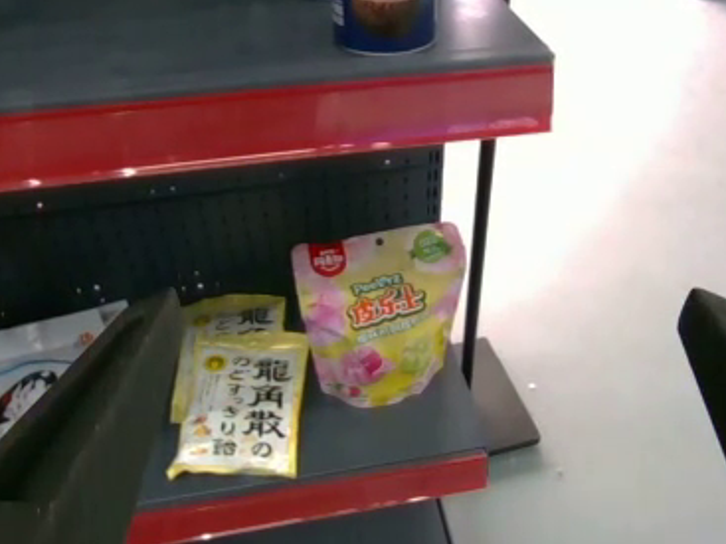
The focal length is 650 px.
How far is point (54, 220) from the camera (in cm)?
74.9
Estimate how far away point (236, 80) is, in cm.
36.7
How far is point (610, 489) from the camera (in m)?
1.34
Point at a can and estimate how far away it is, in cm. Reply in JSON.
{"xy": [372, 16], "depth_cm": 38.0}
